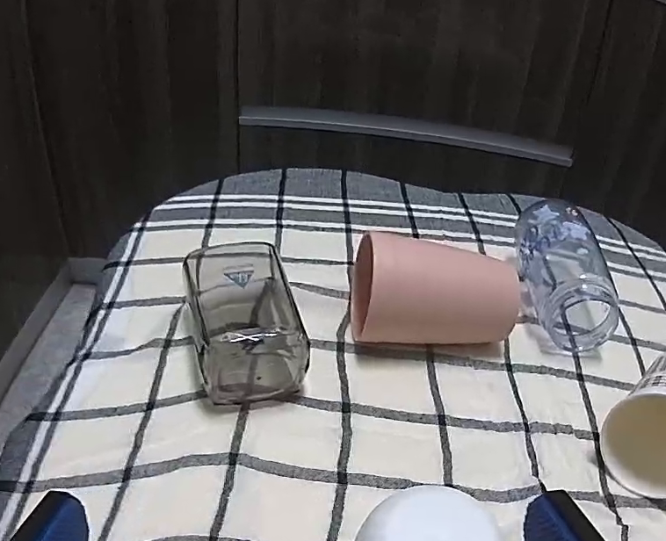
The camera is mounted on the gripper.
3D distance between the spot at pixel column 144, row 434 and the spot at pixel column 550, row 508 = 0.248 meters
3D distance between the spot at pixel column 208, row 200 and the spot at pixel column 281, row 482 = 0.315 meters
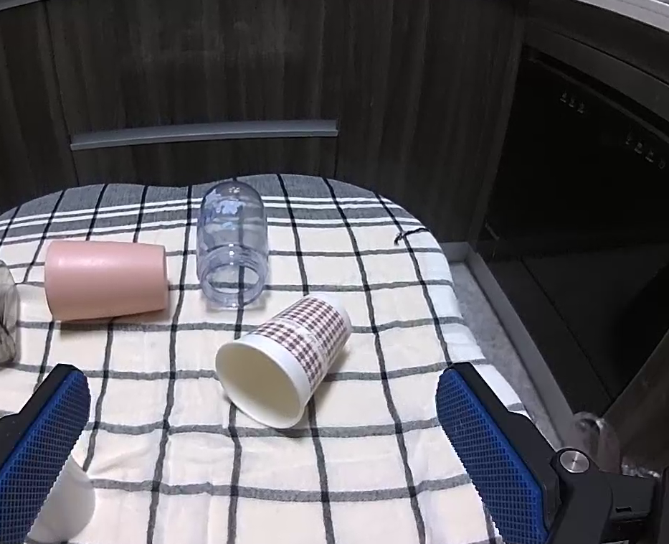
3D distance between the spot at pixel column 1, row 413 and the cloth run dark wood cabinets at column 198, row 67 = 0.718 meters
3D distance between the plaid paper cup at column 285, row 368 and the spot at pixel column 425, row 445 = 0.124 meters
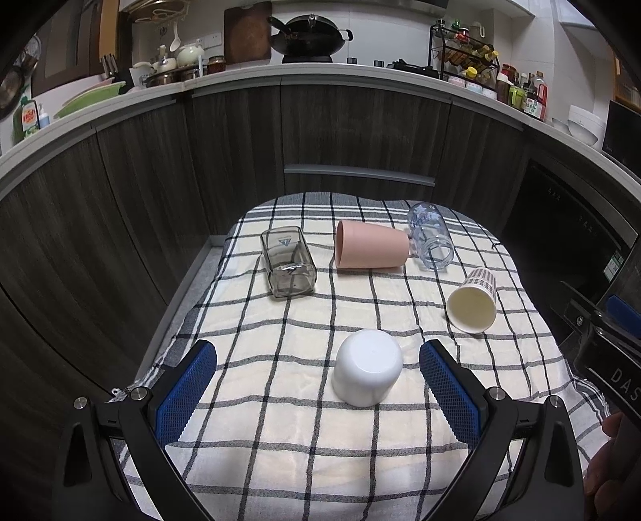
3D distance between the checked cloth at column 280, row 437 and the white cup at column 368, row 372 = 0.111 meters
3D distance between the pink cup at column 370, row 245 and the plaid paper cup at column 473, row 301 = 0.164 meters
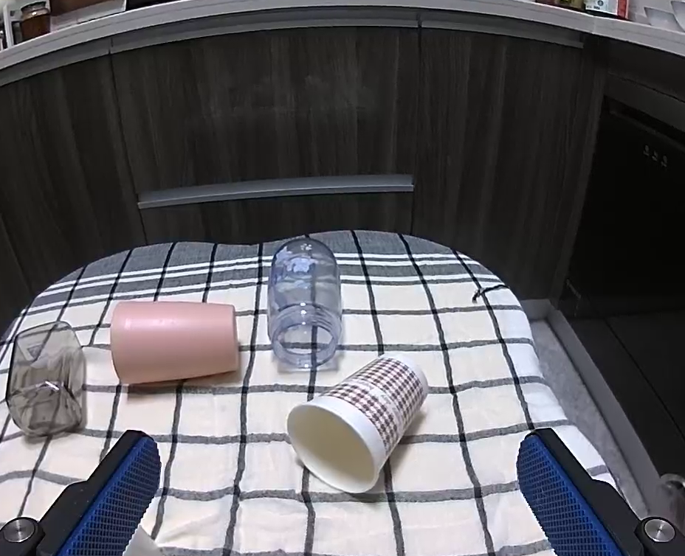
3D distance between the spot at pixel column 556, row 124 and the spot at pixel column 442, row 332 = 0.669 meters
3D distance between the checked paper cup at column 359, row 420 and the spot at pixel column 153, row 422 = 0.185 meters
